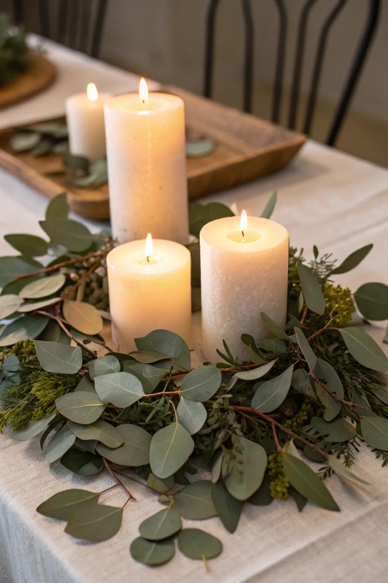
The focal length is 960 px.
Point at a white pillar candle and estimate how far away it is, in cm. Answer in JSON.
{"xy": [146, 167], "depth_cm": 98.4}
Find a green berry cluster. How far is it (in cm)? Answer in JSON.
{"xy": [277, 477], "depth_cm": 75.6}
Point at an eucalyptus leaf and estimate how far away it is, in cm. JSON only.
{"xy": [67, 503], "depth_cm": 74.6}
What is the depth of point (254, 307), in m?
0.84
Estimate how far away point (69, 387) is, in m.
0.83
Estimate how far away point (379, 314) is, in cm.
96.0
